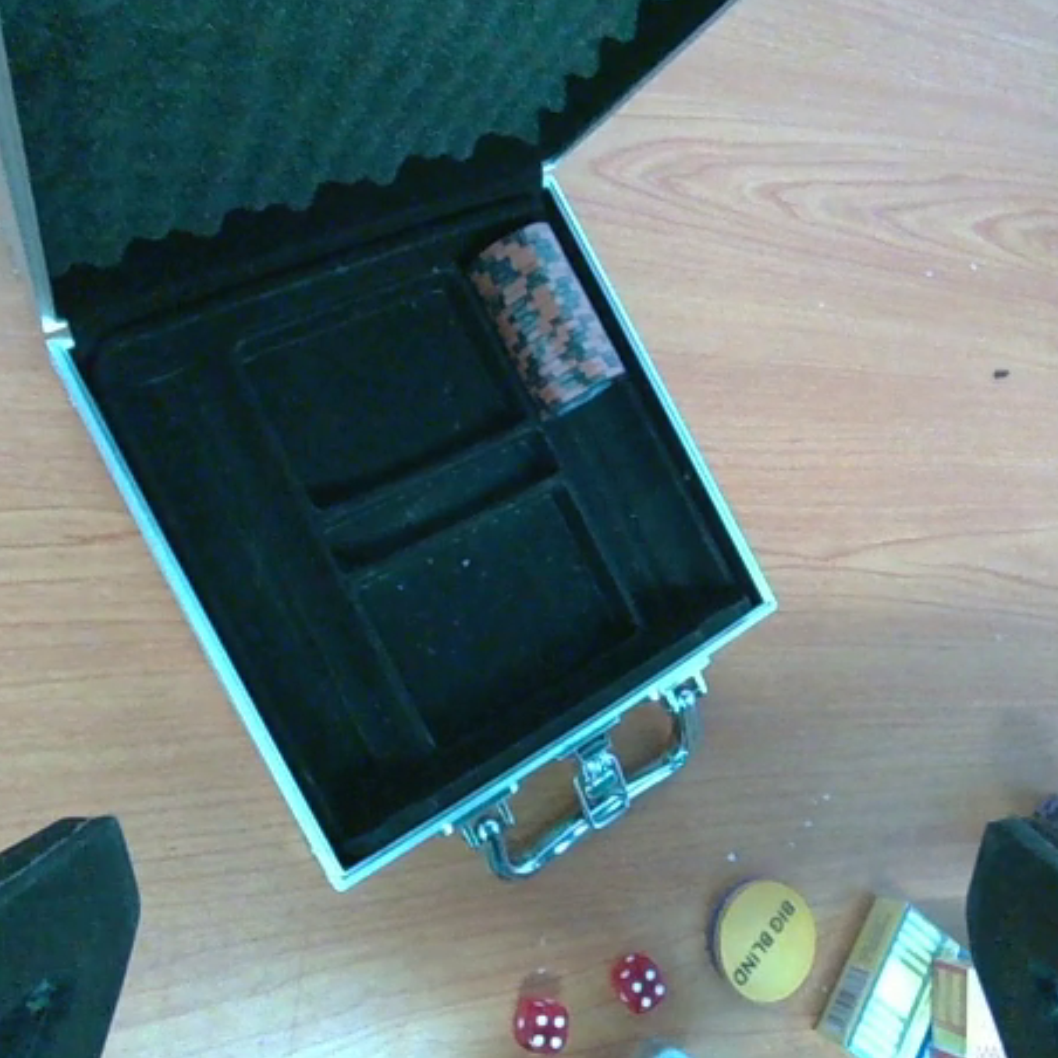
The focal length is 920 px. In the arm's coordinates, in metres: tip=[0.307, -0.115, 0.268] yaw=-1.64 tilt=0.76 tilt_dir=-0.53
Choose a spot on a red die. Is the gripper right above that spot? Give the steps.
Red die: pixel (640, 988)
Spot straight below the gripper: (289, 795)
Offset right in the image ~ 0.135 m
Offset up in the image ~ -0.074 m
Image right, in the arm's axes = (cos(yaw), sin(yaw)) = (cos(-1.64), sin(-1.64)) = (-0.069, -0.998)
Image up, in the arm's axes = (-sin(yaw), cos(yaw)) = (0.998, -0.069)
Move = offset right * image right + offset up * image up = 0.135 * (-0.069, -0.998) + (-0.074) * (0.998, -0.069) = (-0.083, -0.130) m
New position = tip + move = (0.307, -0.115) + (-0.083, -0.130) = (0.224, -0.245) m
Distance to move = sqrt((-0.083)**2 + (-0.130)**2) = 0.154 m
Lined up (within 0.02 m)? 0.154 >= 0.02, so no
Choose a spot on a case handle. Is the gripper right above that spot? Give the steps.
Case handle: pixel (605, 789)
Spot straight below the gripper: (289, 795)
Offset right in the image ~ 0.120 m
Offset up in the image ~ 0.000 m
Image right, in the arm's axes = (cos(yaw), sin(yaw)) = (cos(-1.64), sin(-1.64)) = (-0.069, -0.998)
Image up, in the arm's axes = (-sin(yaw), cos(yaw)) = (0.998, -0.069)
Move = offset right * image right + offset up * image up = 0.120 * (-0.069, -0.998) + 0.000 * (0.998, -0.069) = (-0.008, -0.120) m
New position = tip + move = (0.307, -0.115) + (-0.008, -0.120) = (0.299, -0.235) m
Distance to move = sqrt((-0.008)**2 + (-0.120)**2) = 0.120 m
Lined up (within 0.02 m)? 0.120 >= 0.02, so no
